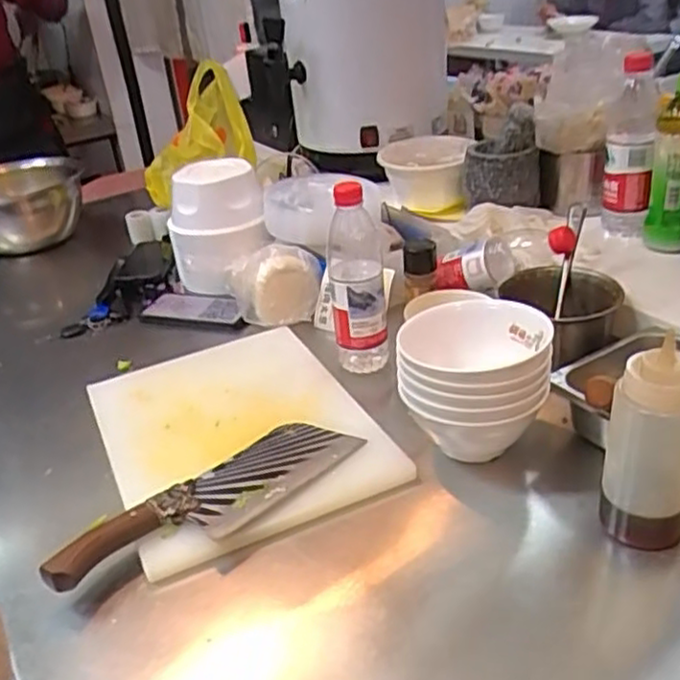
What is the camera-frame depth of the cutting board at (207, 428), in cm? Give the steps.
Edges: (139, 557), (415, 464)
Actual span across the line of sight ≈ 32.0 cm
Span in pixels = √((415 − 139)² + (557 − 464)²) = 291 px
Focal length ≈ 720 px
Distance = focal length × actual span ÷ span in pixels = 720 × 32.0 ÷ 291 = 79.2 cm
